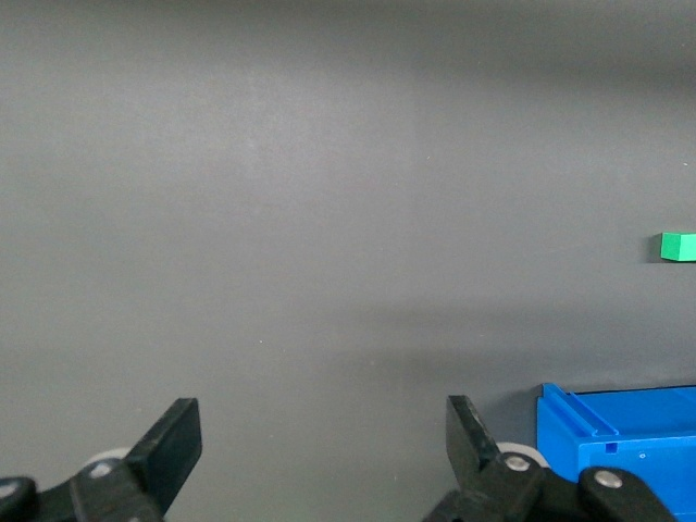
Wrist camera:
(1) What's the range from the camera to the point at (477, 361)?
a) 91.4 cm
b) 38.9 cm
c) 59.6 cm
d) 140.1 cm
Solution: c)
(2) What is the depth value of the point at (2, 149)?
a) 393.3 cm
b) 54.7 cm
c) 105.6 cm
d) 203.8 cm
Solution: b)
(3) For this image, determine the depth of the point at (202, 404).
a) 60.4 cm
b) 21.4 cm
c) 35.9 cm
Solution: a)
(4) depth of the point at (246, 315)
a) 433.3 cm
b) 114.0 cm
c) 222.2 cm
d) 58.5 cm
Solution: d)
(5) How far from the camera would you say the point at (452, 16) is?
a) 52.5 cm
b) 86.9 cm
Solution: a)
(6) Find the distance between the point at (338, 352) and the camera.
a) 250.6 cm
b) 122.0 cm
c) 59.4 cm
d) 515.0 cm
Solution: c)
